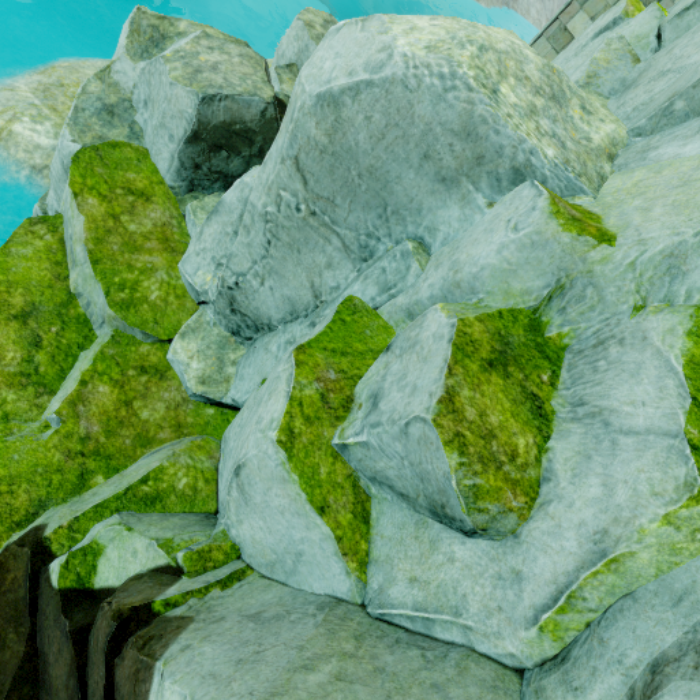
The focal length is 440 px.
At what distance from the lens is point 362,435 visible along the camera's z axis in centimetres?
334

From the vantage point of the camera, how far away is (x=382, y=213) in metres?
4.50

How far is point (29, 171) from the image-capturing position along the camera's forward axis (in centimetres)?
974

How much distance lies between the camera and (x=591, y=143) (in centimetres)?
416

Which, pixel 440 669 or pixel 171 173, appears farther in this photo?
pixel 171 173

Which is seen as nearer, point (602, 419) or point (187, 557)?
point (602, 419)

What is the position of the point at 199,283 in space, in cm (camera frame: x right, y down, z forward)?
(-221, -97, 657)

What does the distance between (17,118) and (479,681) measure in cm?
1271

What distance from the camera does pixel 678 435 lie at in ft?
7.62

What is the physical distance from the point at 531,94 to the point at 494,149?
2.07ft

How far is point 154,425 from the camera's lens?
20.6ft

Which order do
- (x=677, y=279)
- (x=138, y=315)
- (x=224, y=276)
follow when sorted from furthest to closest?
(x=138, y=315) > (x=224, y=276) > (x=677, y=279)

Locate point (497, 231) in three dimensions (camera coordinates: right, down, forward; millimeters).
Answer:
(1226, -975, 3654)

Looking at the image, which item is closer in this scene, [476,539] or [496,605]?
[496,605]

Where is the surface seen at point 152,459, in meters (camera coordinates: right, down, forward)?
(-2.61, 1.46, 5.76)

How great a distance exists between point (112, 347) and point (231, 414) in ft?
6.36

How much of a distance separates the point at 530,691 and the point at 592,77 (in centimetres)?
815

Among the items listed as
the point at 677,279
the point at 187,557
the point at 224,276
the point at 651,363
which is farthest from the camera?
the point at 224,276

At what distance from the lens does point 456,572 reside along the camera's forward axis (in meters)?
2.83

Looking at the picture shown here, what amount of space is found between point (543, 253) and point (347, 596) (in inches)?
120

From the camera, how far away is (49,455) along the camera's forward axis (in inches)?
217

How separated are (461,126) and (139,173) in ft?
18.4

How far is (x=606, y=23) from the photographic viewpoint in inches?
335
